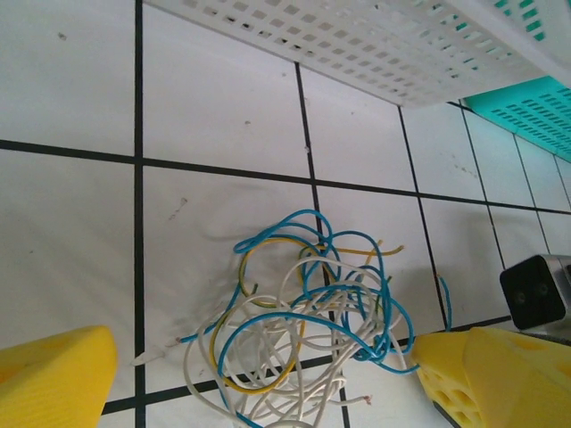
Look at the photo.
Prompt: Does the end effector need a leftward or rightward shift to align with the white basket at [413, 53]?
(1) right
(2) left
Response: (1)

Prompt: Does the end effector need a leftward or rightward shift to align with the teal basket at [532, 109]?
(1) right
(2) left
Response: (1)

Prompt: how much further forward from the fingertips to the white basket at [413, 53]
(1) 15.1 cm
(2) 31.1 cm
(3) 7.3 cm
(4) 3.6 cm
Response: (1)

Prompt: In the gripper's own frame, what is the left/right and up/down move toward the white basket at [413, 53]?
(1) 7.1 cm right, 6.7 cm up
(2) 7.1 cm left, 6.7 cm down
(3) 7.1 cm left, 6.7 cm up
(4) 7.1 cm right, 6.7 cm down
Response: (1)

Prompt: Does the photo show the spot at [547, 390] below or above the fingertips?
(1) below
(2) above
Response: (1)

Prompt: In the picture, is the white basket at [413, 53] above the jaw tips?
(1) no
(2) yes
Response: (2)

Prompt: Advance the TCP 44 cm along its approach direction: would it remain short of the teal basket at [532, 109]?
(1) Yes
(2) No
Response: (2)

